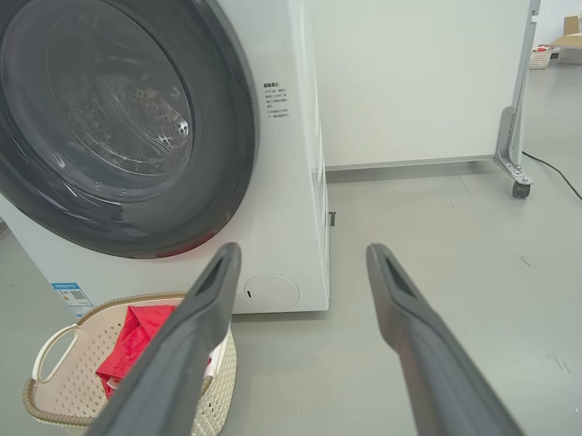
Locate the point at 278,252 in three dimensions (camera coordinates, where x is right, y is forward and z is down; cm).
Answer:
(-2.0, 52.7, 5.7)

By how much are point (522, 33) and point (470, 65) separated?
0.133m

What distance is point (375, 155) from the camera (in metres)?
1.023

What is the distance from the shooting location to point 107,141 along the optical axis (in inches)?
19.49

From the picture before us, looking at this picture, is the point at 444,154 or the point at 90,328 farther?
the point at 444,154

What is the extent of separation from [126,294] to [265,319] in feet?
0.889

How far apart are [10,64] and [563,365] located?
2.963ft

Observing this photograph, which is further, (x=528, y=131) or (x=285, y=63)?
(x=528, y=131)

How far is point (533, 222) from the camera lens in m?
0.785

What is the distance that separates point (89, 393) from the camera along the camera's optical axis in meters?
0.491

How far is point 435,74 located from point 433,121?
130 millimetres

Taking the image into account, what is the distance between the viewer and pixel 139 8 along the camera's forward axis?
0.353 metres

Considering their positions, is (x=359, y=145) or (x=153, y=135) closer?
(x=153, y=135)

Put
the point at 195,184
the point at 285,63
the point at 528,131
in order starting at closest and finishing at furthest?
the point at 285,63
the point at 195,184
the point at 528,131

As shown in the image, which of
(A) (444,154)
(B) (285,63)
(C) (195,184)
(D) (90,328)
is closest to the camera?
(B) (285,63)

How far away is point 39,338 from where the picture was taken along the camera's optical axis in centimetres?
67.6

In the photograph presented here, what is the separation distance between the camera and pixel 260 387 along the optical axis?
0.514 meters

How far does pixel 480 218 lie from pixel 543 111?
101.5cm

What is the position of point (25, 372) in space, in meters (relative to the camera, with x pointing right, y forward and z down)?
(-0.519, 0.602, 0.303)

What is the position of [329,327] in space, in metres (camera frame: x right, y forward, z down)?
(0.072, 0.598, 0.204)

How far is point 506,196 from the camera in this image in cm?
89.8

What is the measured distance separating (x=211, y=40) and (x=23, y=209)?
1.298 feet

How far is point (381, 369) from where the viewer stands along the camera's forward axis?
51.3 cm
